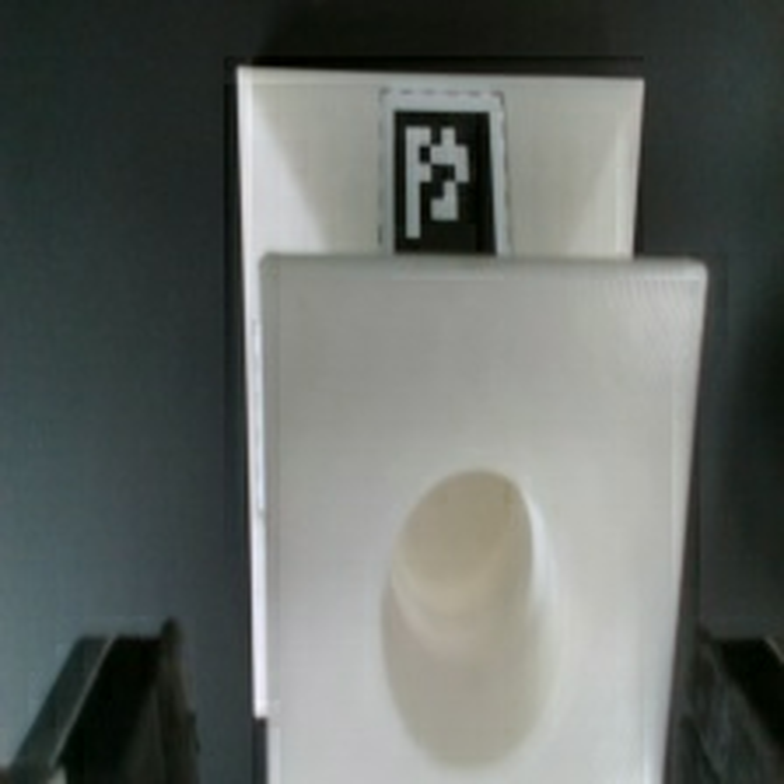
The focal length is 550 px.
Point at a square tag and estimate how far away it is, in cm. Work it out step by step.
Position in the image: (446, 152)
Endpoints: (383, 173), (505, 173)
Apparent span = 505 - 383 = 122 px
Real span ~ 2.7 cm
Distance from the camera = focal length * real span / apparent span = 550 * 2.7 / 122 = 12.2 cm
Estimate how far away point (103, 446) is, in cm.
13.7
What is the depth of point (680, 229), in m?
0.133
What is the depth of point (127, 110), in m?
0.126
